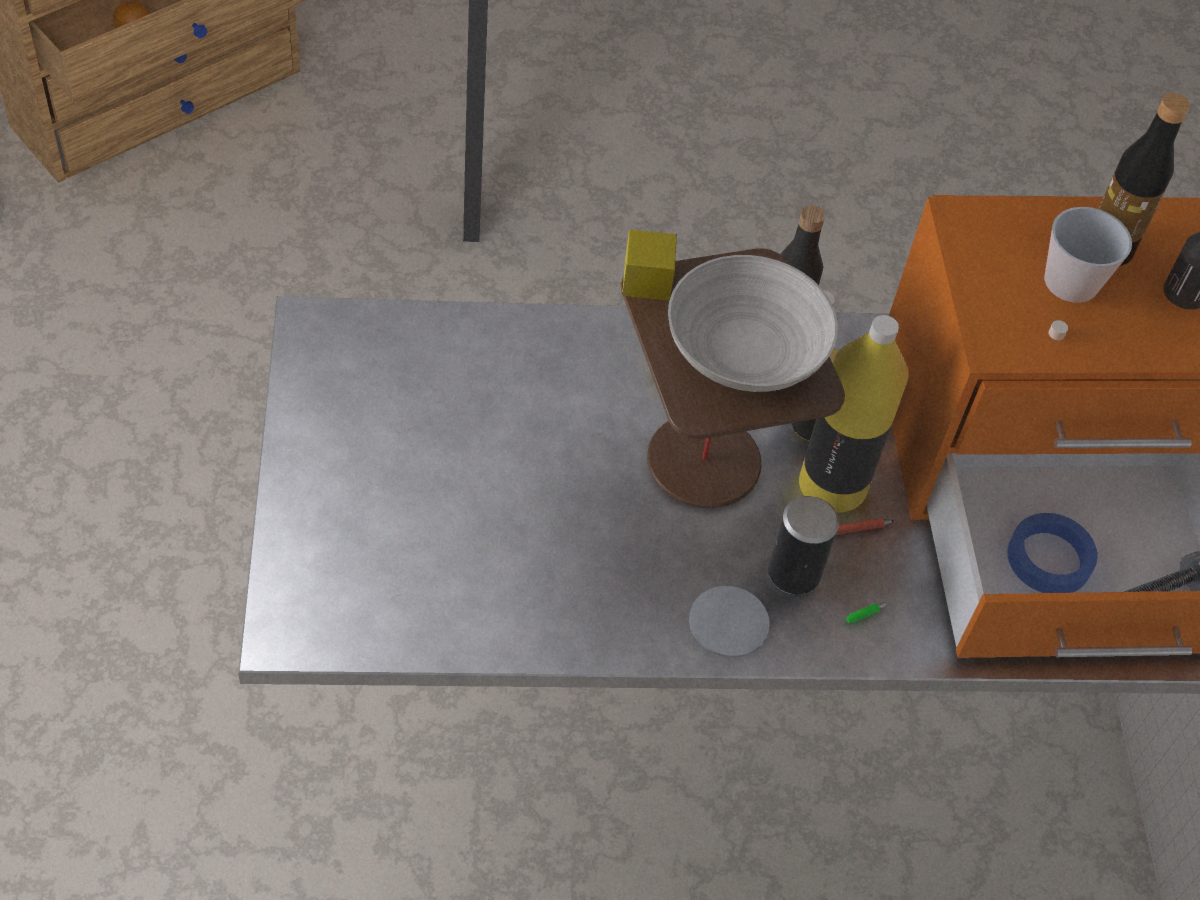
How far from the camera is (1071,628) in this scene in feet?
6.606

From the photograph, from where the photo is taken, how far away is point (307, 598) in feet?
6.713

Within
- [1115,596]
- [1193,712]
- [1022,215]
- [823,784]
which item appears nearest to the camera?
[1115,596]

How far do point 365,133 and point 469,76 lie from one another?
589 millimetres

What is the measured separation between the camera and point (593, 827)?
285.6 centimetres

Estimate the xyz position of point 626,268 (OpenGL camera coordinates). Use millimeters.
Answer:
(30, 208, -1998)

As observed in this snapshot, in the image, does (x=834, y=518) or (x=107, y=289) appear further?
(x=107, y=289)

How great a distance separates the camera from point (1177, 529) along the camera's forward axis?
2.189m

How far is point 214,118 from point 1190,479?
7.644 ft

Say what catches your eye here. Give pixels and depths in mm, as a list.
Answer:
- bowl (752, 322): 2023 mm
- plug (865, 612): 2084 mm

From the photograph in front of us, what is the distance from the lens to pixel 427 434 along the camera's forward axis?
2200mm

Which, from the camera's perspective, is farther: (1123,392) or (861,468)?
(861,468)

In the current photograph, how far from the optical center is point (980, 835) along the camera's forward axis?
2903mm

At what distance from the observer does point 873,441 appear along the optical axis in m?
2.064

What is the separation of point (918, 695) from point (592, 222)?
4.041 ft

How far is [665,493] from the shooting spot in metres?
2.176

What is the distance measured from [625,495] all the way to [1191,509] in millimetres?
715

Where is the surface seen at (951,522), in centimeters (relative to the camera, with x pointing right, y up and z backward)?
(42.0, -8.7, -208.1)
